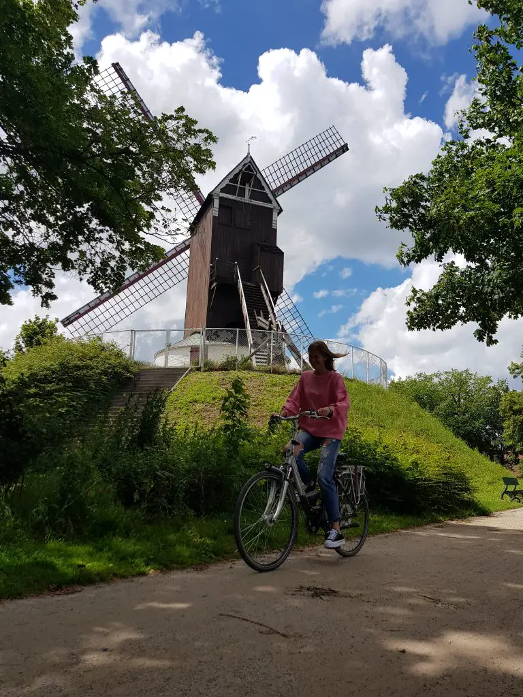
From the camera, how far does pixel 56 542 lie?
4.93m

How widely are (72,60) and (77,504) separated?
8969 mm

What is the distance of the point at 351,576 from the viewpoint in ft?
14.7

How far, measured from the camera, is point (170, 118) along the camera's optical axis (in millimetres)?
12125

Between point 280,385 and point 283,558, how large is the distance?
53.7ft

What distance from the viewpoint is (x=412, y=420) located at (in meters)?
22.2

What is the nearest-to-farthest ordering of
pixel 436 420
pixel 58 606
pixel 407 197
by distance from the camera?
pixel 58 606 < pixel 407 197 < pixel 436 420

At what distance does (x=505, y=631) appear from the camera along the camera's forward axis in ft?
10.1

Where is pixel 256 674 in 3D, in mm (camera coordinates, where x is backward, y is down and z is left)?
(-2418, 1477, 23)

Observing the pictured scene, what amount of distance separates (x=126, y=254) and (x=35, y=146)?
4.16 metres

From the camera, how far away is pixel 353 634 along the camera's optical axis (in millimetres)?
2969

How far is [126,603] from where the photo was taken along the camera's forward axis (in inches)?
140

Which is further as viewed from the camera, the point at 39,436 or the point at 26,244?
the point at 26,244

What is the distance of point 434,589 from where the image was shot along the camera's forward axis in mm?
4051

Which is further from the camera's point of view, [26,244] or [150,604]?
[26,244]

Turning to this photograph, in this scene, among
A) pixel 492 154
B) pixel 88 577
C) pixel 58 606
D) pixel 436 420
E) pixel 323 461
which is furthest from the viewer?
pixel 436 420

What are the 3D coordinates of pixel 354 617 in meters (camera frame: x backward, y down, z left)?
(-3.28, 1.66, -0.57)

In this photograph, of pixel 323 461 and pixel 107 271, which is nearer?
pixel 323 461

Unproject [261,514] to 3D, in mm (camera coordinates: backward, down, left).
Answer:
(-4691, 1458, 3)

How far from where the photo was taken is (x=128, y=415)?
26.8 feet

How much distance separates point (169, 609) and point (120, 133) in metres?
10.6

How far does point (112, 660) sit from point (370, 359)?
24.8 meters

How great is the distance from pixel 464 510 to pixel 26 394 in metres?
8.33
